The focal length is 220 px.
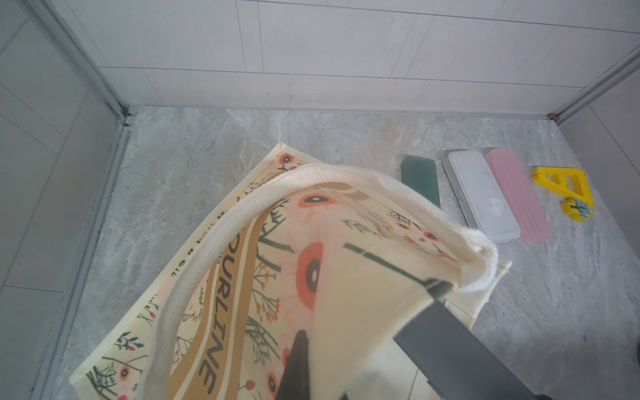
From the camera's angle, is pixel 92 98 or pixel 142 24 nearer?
pixel 142 24

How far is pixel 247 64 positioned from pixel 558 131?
2.769 ft

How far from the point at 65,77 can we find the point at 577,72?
1.089 metres

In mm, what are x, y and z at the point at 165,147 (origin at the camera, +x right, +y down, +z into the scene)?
(-309, -119, 469)

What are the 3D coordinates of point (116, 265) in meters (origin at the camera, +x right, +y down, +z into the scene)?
(-0.326, 0.089, 0.372)

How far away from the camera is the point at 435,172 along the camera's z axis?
500 millimetres

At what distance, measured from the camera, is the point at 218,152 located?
1.563 ft

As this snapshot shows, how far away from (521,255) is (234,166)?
0.620m

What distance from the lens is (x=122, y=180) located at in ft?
1.417

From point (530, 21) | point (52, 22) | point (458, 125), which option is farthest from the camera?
point (458, 125)

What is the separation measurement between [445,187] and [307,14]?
434 millimetres

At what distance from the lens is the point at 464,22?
432 millimetres

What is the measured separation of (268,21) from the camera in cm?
40.5

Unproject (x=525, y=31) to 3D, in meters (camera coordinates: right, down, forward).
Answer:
(0.433, -0.336, 0.453)

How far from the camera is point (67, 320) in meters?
0.353

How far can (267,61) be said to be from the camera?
1.523 feet

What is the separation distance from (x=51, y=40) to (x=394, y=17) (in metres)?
0.592

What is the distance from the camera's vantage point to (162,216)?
0.411 m

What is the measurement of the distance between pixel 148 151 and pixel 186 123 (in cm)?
9.5

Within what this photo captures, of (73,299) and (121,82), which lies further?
(121,82)

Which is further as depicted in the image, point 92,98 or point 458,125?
point 458,125

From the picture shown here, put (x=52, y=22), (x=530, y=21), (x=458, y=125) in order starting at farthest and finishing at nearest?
(x=458, y=125)
(x=530, y=21)
(x=52, y=22)

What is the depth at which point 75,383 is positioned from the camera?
309mm
